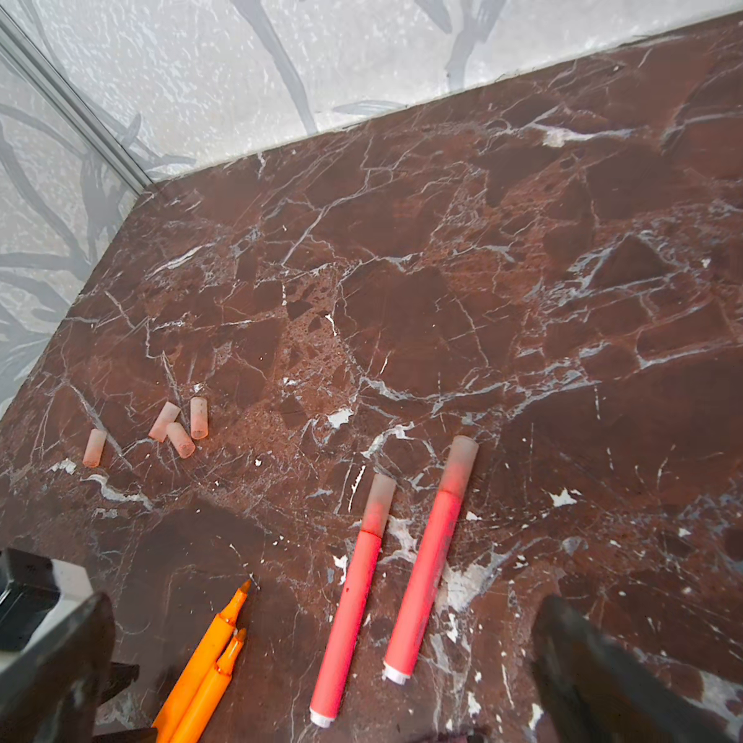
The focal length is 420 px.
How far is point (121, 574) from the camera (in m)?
0.360
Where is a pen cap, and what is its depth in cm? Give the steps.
Pixel: (459, 462)
Edges: (450, 493), (467, 438)
Apparent size = sqrt((467 - 450)^2 + (493 - 438)^2) = 58 px
True size ≈ 3.4 cm
Distance from the camera = focal length * true size / apparent size = 420 * 3.4 / 58 = 24.6 cm
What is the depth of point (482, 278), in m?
0.329
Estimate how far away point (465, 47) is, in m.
0.455
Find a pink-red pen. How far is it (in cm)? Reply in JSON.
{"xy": [348, 620], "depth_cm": 24.6}
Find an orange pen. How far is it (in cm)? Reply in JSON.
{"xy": [204, 705], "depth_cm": 26.3}
